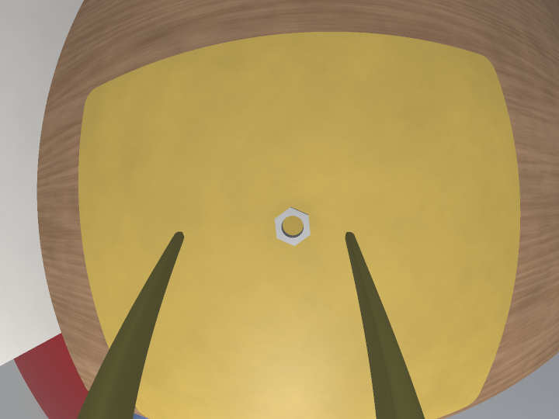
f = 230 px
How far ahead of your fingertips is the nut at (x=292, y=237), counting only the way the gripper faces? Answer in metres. It's 0.023 m.
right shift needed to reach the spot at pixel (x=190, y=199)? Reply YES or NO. NO
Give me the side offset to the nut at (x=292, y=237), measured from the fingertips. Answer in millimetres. Looks like 15 mm to the right.
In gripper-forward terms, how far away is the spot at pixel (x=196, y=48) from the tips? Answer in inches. 4.6 in forward.
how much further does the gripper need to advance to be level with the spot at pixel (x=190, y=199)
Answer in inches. 1.9 in ahead.
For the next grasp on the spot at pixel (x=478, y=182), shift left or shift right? Pretty sure it's right.
